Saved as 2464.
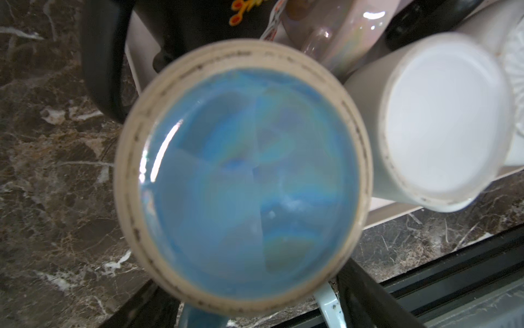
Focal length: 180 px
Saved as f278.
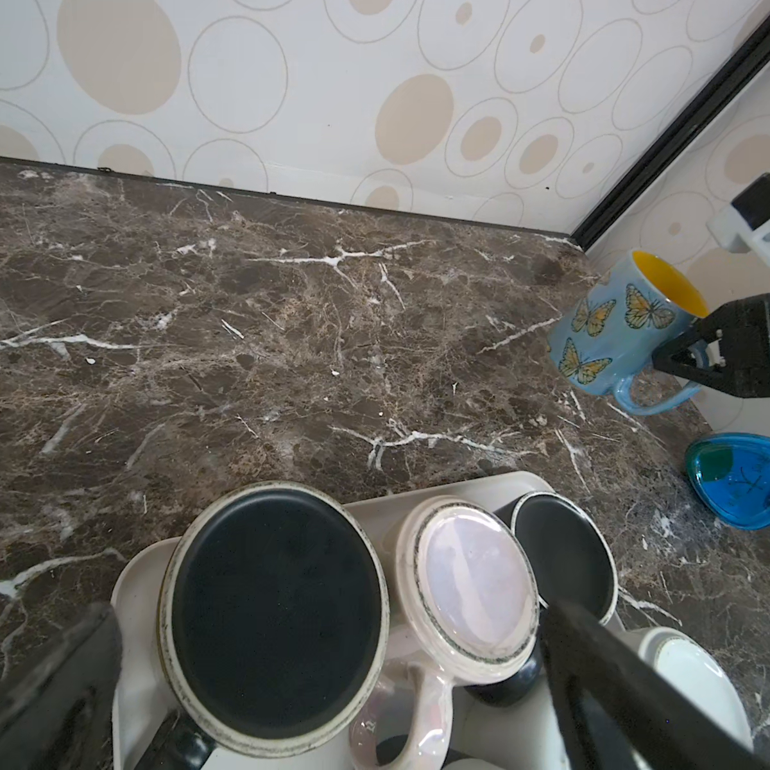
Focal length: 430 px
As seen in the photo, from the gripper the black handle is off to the left.
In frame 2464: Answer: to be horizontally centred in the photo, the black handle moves right.
